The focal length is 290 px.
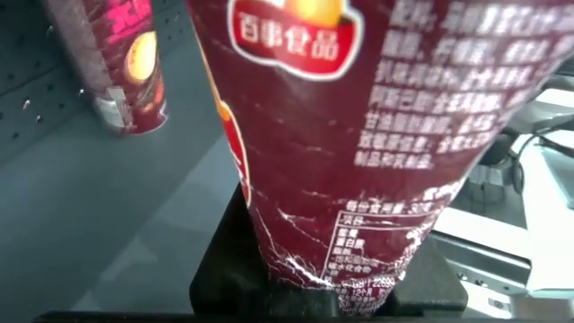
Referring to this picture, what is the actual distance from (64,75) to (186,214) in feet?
0.613

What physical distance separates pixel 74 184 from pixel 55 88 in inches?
4.01

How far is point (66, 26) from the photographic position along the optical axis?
21.8 cm

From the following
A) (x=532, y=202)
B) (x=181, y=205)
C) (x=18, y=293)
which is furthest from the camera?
(x=532, y=202)

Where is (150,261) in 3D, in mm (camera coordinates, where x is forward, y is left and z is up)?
(227, 107, -74)

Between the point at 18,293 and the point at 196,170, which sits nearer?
the point at 18,293

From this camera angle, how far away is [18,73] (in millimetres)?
250

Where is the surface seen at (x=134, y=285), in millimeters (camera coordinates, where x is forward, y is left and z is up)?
(213, 112, -88)

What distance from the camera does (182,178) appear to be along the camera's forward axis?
0.932 feet

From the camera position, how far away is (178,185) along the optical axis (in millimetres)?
278

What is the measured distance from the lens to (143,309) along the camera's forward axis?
0.204 m

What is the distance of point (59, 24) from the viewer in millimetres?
219

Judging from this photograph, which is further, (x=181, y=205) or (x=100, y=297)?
(x=181, y=205)

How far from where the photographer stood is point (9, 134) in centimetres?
25.8

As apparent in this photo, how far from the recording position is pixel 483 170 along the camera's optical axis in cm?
48.0

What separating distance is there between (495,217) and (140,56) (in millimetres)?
500

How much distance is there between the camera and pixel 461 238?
1.331 feet

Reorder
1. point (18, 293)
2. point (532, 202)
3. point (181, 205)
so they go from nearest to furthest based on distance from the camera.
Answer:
point (18, 293)
point (181, 205)
point (532, 202)

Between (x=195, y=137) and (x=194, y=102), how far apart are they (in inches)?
2.45

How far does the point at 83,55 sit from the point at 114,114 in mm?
64

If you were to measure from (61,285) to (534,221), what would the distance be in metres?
0.559

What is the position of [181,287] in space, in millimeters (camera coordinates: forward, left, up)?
(218, 79, -91)

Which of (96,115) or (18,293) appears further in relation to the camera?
(96,115)
